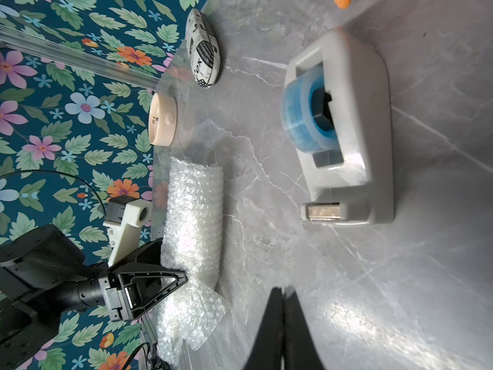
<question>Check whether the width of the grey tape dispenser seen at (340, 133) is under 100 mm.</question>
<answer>Yes.</answer>
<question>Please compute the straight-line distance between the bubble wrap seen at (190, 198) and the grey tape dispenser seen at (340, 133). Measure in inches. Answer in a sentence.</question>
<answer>distance from the bubble wrap seen at (190, 198) to the grey tape dispenser seen at (340, 133) is roughly 8.0 in</answer>
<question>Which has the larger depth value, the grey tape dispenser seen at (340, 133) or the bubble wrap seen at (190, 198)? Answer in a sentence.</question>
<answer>From the camera's viewpoint, the farther of the grey tape dispenser seen at (340, 133) and the bubble wrap seen at (190, 198) is the bubble wrap.</answer>
